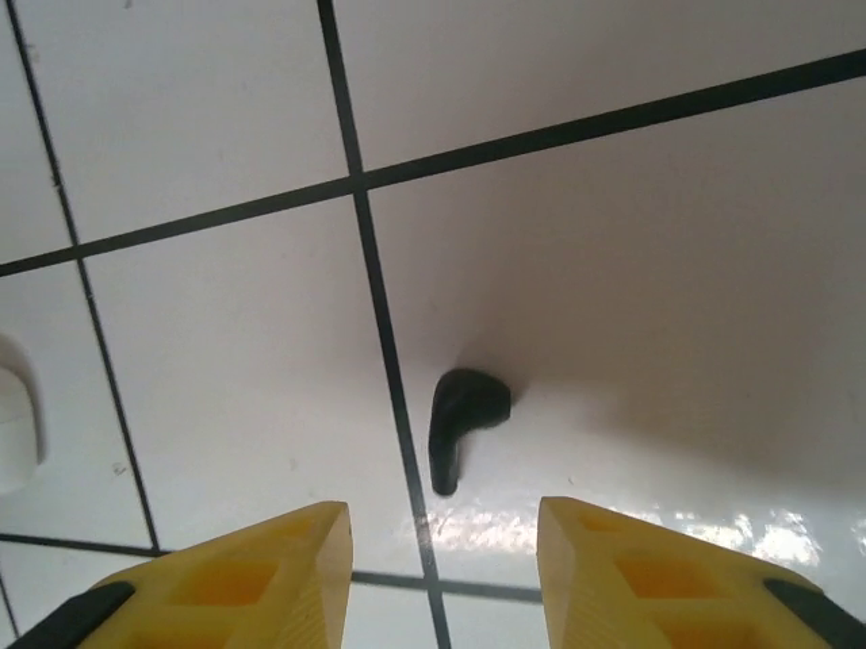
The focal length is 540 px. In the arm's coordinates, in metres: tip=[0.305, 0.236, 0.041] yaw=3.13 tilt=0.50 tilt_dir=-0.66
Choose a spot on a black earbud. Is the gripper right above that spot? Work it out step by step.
Black earbud: at (466, 407)
Spot straight below the gripper: (497, 460)
Offset right in the picture: about -0.006 m
Offset up in the picture: about 0.013 m
Picture right, in the arm's axes = (cos(yaw), sin(yaw)) = (cos(3.13), sin(3.13)) = (-1.000, 0.012)
Picture up, in the arm's axes = (-sin(yaw), cos(yaw)) = (-0.012, -1.000)
Move = offset right * picture right + offset up * picture up = -0.006 * (-1.000, 0.012) + 0.013 * (-0.012, -1.000) = (0.006, -0.013) m
Target = tip + move = (0.305, 0.236) + (0.006, -0.013) = (0.311, 0.223) m
Distance to move = sqrt(0.006^2 + (-0.013)^2) = 0.014 m
Lined up (within 0.02 m)? 0.014 < 0.02, so yes
